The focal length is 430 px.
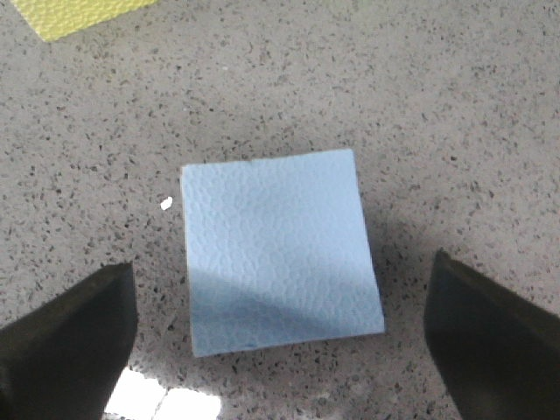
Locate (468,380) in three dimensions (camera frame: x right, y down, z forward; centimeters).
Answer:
(3.8, 3.8, 8.8)

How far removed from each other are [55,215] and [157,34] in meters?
0.101

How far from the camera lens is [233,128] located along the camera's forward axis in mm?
209

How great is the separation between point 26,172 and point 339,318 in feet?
0.512

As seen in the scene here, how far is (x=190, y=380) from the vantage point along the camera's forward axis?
0.595 feet

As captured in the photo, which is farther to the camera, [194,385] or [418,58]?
[418,58]

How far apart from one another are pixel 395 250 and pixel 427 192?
3.3 centimetres

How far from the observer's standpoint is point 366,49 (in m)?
0.224

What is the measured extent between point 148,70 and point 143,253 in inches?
3.54

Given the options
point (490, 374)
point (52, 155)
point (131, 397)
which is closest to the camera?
point (490, 374)

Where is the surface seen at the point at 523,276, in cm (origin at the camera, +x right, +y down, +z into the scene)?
(11.3, 4.0, 20.1)

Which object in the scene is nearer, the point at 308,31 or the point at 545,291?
the point at 545,291

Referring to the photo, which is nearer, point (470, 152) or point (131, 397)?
point (131, 397)

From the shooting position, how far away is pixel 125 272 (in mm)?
98

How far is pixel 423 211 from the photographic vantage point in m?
0.206

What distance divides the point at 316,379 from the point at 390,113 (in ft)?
0.427

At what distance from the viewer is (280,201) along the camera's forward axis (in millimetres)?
140

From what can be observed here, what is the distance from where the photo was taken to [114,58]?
0.700 feet

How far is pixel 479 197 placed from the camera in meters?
0.209

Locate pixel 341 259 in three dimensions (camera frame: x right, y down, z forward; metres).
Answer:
(0.019, 0.022, 0.137)

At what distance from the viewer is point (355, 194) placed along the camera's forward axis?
142 mm

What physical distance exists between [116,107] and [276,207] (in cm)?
11.3

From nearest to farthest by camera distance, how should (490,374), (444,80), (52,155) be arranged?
1. (490,374)
2. (52,155)
3. (444,80)
